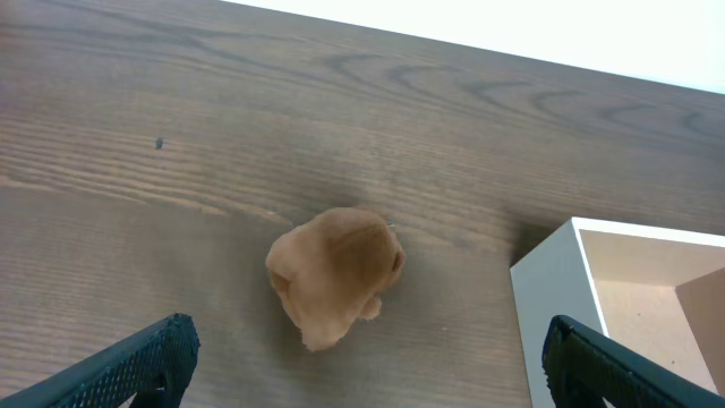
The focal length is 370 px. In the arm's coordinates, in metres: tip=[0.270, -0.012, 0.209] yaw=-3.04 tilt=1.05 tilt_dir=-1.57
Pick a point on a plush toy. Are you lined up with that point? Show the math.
Plush toy: at (335, 260)
Going straight down, the gripper lands: below the image
Gap right in the image ≈ 0.005 m
Gap up in the image ≈ 0.085 m
Image right, in the arm's axes = (cos(yaw), sin(yaw)) = (cos(-3.04), sin(-3.04)) = (-0.995, -0.101)
Image up, in the arm's axes = (-sin(yaw), cos(yaw)) = (0.101, -0.995)
Move = gap right × image right + gap up × image up = 0.005 × (-0.995, -0.101) + 0.085 × (0.101, -0.995) = (0.004, -0.085) m
Target = tip + move = (0.270, -0.012) + (0.004, -0.085) = (0.274, -0.097) m
Distance to move = √(0.004² + (-0.085)²) = 0.085 m
Lined up (within 0.02 m)? 0.085 ≥ 0.02, so no
